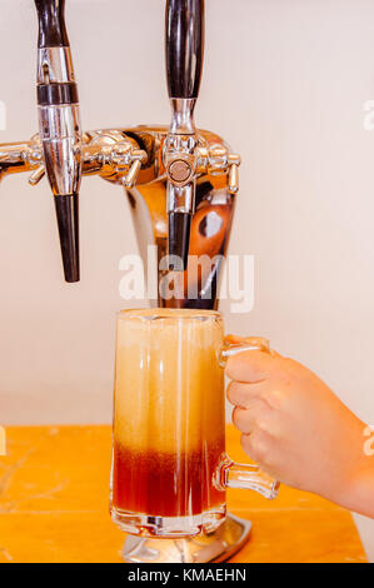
Question: Could you tell me the width of the glass mug handle near (227, 464)?
Answer: Maybe 1.6 inches.

Question: Please, the length of the glass mug handle near (227, 464)?
Answer: It's 4.0 inches long.

Question: Longest visible extent of the glass beer mug near (174, 424)?
Answer: close to 5.8 inches

